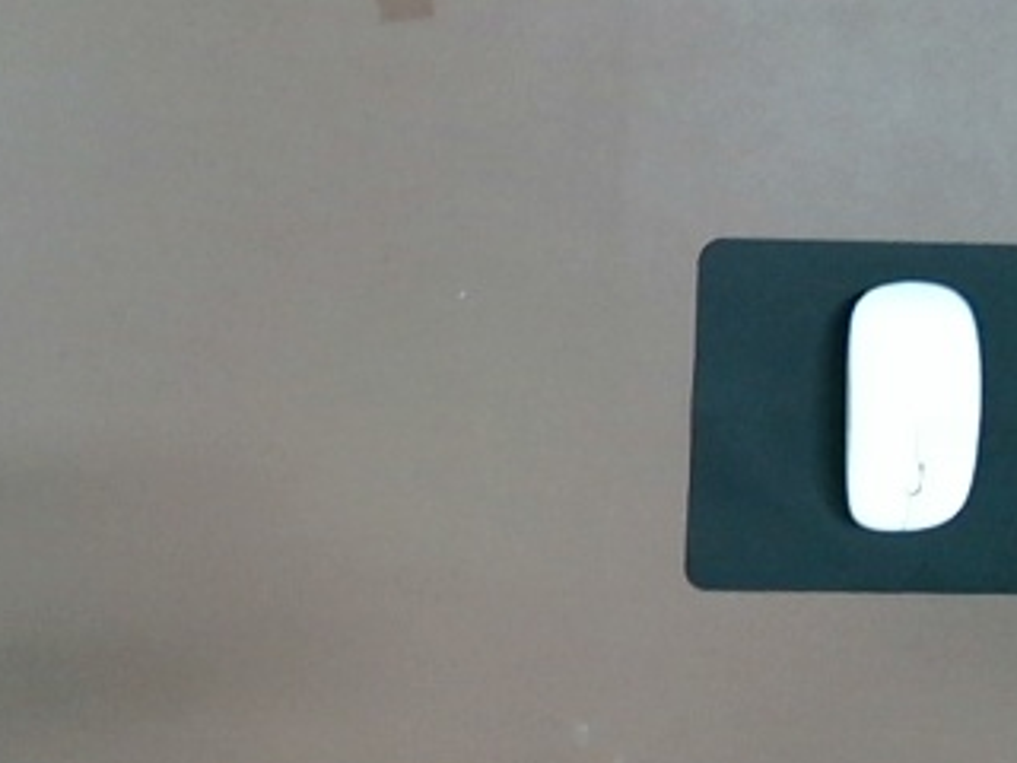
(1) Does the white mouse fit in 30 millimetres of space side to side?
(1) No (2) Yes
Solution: 1
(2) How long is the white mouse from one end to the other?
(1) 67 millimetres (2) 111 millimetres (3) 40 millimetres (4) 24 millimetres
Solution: 2
